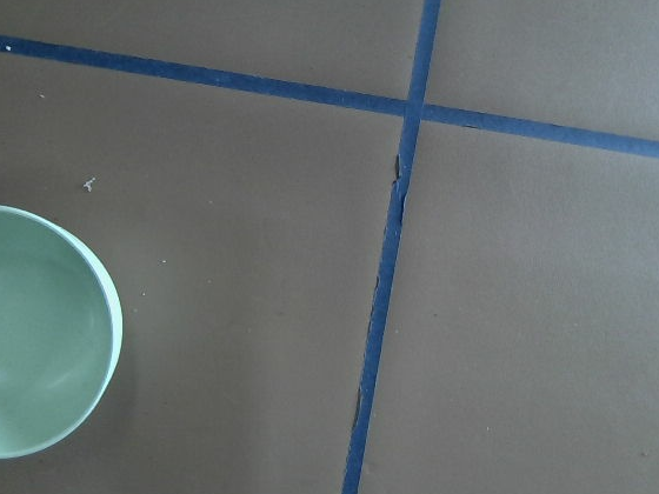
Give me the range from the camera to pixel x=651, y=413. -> 13.6 inches
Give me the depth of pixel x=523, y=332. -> 13.5 inches
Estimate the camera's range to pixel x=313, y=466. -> 13.6 inches
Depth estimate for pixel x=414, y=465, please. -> 13.6 inches
